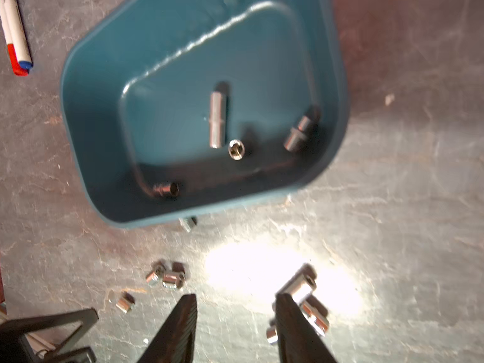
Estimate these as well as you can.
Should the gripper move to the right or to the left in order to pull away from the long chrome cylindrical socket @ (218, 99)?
Right.
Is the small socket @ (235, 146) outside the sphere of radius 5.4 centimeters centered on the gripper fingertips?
Yes.
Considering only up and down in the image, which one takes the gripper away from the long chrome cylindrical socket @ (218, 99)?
Down.
